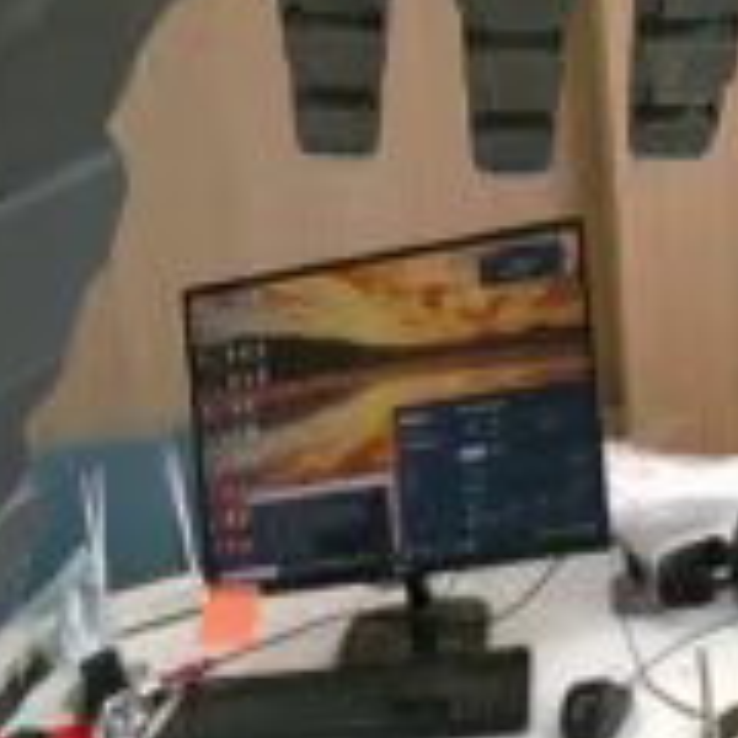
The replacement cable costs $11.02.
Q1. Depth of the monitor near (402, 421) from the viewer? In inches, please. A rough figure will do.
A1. 43 inches

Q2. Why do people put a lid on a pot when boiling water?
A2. A lid traps heat, so the water boils faster.

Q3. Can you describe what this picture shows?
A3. A blurry view of a cluttered white desk with a lit computer screen showing a sunset-like wallpaper, a black keyboard, a mouse and cables, with grey gripper fingers at the top edge.

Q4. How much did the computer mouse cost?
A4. Can't tell from the photo.

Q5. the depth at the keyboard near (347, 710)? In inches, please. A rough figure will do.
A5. 37 inches

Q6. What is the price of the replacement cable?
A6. The replacement cable costs $11.02.

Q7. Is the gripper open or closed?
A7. The gripper looks open, with its grey fingers spread apart.

